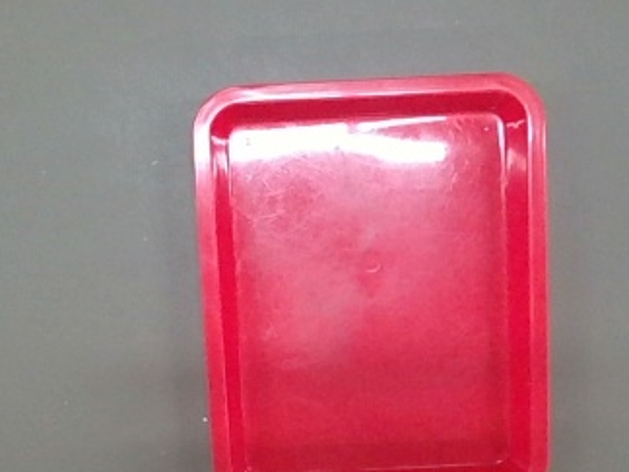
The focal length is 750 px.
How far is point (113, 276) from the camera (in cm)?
60.6
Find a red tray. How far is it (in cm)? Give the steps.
Location: (369, 208)
Endpoints: (204, 304), (543, 286)
Span in pixels = √((543 - 204)² + (304 - 286)²) = 339 px
True span ≈ 26.1 cm
Distance = focal length × true span / span in pixels = 750 × 26.1 / 339 = 57.7 cm
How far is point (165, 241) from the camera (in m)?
0.60
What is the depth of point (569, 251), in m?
0.60
